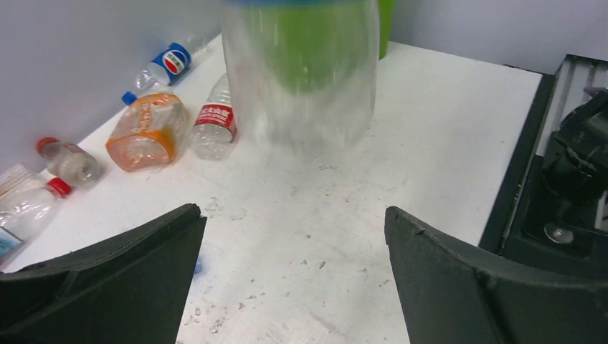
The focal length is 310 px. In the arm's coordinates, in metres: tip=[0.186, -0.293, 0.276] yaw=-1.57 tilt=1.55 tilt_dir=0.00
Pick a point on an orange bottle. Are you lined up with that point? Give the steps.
Orange bottle: at (148, 132)
Going straight down, the gripper lands at: (324, 331)
Offset right in the image ≈ -0.272 m
Offset up in the image ≈ 0.283 m
Image right, in the arm's axes = (cos(yaw), sin(yaw)) = (cos(-1.57), sin(-1.57)) = (0.001, -1.000)
Image up, in the arm's axes = (-sin(yaw), cos(yaw)) = (1.000, 0.001)
Move = offset right × image right + offset up × image up = -0.272 × (0.001, -1.000) + 0.283 × (1.000, 0.001) = (0.283, 0.272) m
Goal = tip + move = (0.186, -0.293) + (0.283, 0.272) = (0.469, -0.021) m
Distance to move = √(0.283² + 0.272²) = 0.393 m
Lined up (within 0.02 m)? 0.393 ≥ 0.02, so no
